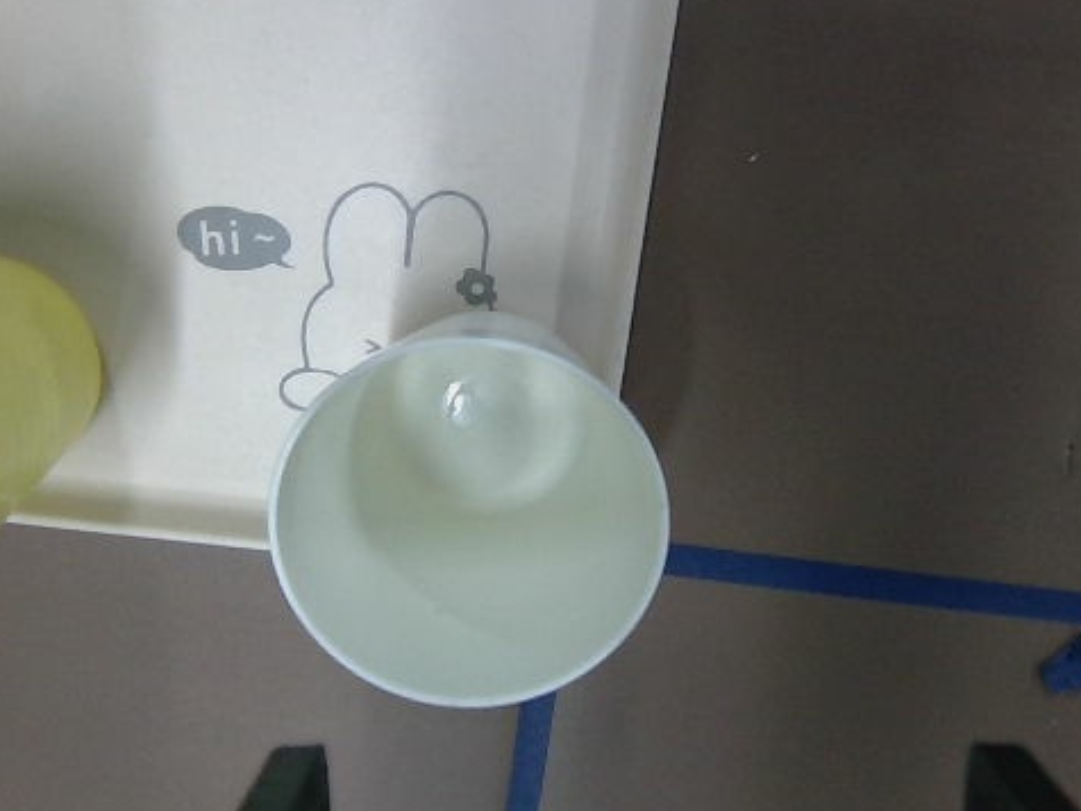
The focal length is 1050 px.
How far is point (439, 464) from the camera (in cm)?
28.8
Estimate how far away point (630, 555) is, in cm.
22.0
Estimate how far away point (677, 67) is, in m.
0.266
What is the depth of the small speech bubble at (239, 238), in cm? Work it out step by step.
Physical size: about 2.8 cm
Endpoints: (180, 238), (289, 238)
Size in pixels = 289 - 180 = 109 px
Depth = focal length * physical size / size in pixels = 1050 * 2.8 / 109 = 27.0 cm
